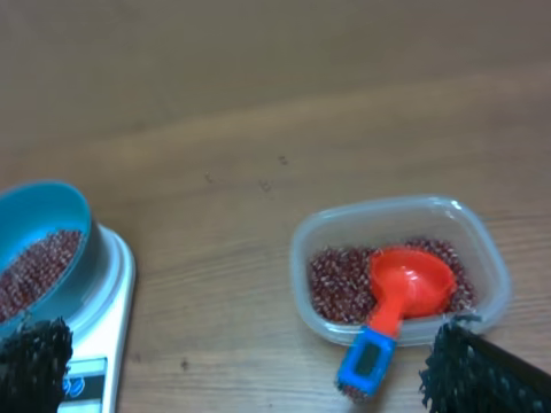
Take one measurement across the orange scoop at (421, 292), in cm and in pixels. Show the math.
Physical size ≈ 5.9 cm
Opposite edges: (373, 291), (451, 294)
Size in pixels = √((451 - 373)² + (294 - 291)²) = 78 px
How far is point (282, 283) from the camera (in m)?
0.387
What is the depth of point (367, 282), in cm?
34.2
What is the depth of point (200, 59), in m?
0.515
